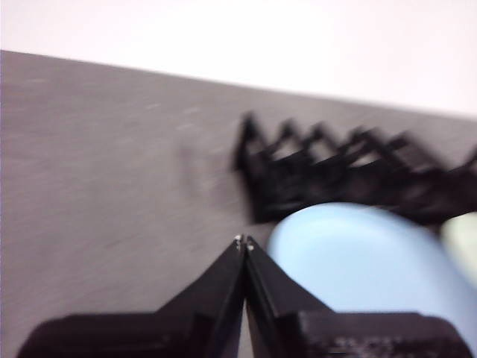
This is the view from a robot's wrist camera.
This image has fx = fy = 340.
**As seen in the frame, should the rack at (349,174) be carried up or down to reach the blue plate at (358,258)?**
down

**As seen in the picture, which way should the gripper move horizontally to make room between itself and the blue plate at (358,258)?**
left

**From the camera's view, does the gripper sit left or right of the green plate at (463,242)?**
left

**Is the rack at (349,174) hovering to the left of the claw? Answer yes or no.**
no

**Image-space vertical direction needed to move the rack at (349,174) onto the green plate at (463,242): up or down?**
down

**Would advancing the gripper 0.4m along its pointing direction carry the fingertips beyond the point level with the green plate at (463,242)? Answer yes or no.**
yes

